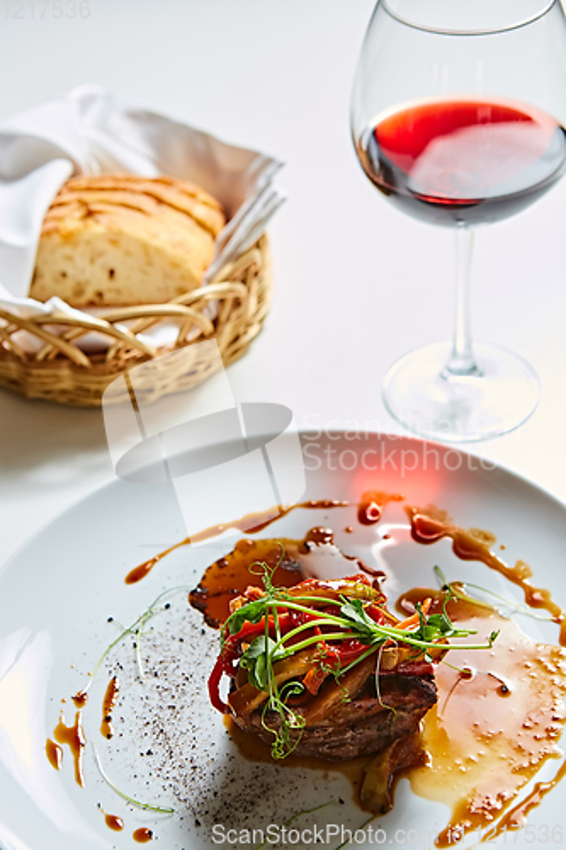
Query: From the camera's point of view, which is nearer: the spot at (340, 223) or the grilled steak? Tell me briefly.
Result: The grilled steak.
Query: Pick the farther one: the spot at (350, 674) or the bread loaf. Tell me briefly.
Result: The bread loaf is the more distant one.
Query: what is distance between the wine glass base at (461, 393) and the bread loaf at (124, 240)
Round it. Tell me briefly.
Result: It's about 19 cm.
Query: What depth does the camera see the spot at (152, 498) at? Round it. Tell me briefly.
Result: It's roughly 67 cm from the lens.
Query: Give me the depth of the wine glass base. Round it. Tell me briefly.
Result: Around 76 cm.
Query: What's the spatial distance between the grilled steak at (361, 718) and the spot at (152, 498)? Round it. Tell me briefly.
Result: approx 16 cm
